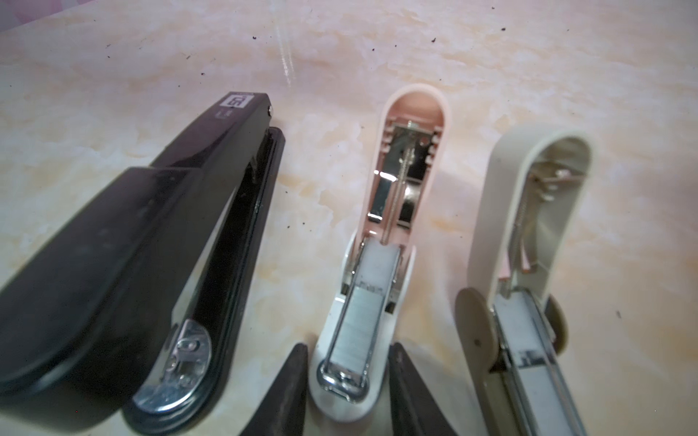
From the camera's view, does putting your hand on the left side of the black stapler near (122, 307) and pushing move the black stapler near (122, 307) toward the cream stapler near (510, 318)?
yes

Does nudging the black stapler near (122, 307) on its right side, as the camera sees it, move it closer or farther, relative to the cream stapler near (510, 318)?
farther

